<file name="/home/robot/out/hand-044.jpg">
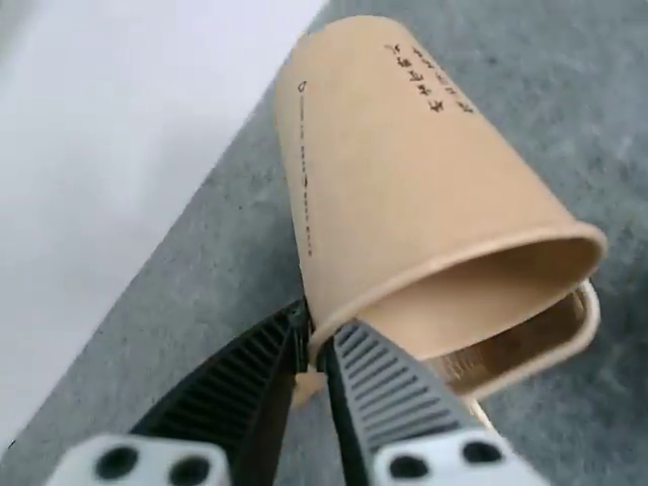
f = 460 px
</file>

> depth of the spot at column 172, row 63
around 39.4 centimeters
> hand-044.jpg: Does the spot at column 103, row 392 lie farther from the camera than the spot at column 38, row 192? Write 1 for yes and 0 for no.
1
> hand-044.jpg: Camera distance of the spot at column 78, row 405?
around 50.0 centimeters
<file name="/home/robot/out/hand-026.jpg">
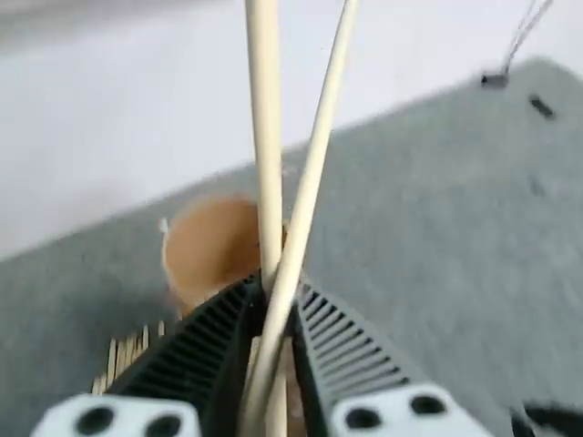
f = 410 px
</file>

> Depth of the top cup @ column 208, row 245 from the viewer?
around 26.3 centimeters
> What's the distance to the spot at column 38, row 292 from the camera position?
around 43.6 centimeters
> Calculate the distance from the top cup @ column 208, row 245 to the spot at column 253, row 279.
around 14.4 centimeters
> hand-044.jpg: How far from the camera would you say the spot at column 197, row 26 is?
around 38.8 centimeters
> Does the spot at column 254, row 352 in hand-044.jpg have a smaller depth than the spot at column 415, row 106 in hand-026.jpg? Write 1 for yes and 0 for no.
1
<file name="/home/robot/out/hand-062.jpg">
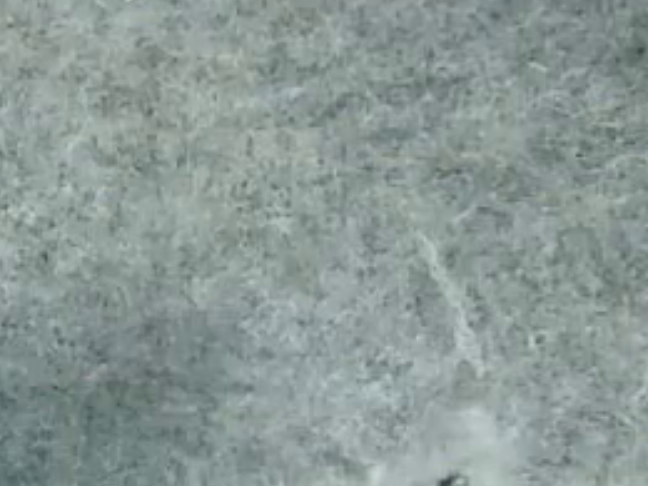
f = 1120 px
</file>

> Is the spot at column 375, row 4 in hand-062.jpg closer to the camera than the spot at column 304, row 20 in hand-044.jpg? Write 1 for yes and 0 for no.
1
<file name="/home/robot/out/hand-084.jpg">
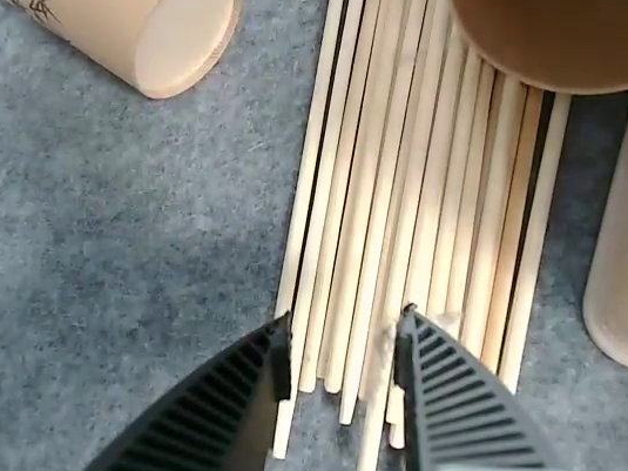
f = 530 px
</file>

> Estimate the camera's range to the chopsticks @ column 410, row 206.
around 18.5 centimeters
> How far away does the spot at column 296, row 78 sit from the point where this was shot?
around 20.6 centimeters
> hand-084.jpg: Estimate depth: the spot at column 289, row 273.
around 18.6 centimeters
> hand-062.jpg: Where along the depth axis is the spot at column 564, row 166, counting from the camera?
around 17.6 centimeters
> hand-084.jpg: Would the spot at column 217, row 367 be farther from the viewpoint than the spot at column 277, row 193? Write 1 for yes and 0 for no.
0
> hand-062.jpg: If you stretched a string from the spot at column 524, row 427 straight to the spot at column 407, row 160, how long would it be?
around 4.5 centimeters
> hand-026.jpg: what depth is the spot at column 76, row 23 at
around 34.9 centimeters
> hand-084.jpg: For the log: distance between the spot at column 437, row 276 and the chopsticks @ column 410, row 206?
around 2.6 centimeters
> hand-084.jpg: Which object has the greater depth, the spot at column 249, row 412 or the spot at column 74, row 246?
the spot at column 74, row 246
